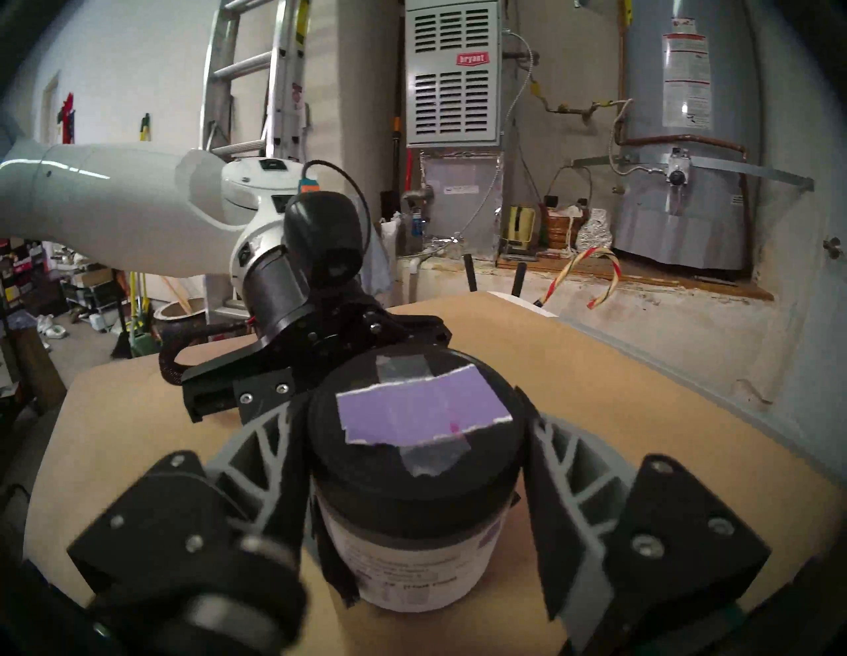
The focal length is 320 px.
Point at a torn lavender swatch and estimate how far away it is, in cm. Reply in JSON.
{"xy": [423, 414], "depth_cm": 9.9}
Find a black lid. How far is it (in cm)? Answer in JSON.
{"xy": [415, 439], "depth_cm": 9.0}
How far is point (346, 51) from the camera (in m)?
1.171
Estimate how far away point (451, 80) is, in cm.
107.1
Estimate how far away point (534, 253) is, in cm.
136.0
